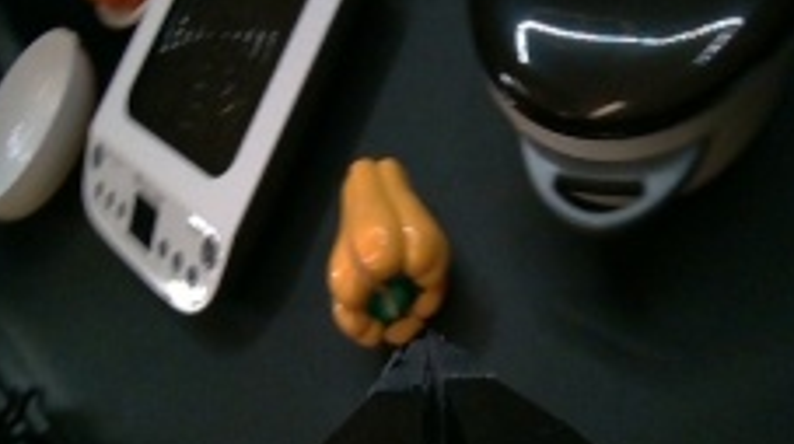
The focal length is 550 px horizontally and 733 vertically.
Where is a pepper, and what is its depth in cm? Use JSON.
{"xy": [383, 246], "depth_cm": 21.7}
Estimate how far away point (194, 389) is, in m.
0.31
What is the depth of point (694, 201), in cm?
21.3
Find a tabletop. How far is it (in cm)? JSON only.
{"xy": [743, 414], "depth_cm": 18.9}
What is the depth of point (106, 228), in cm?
34.1
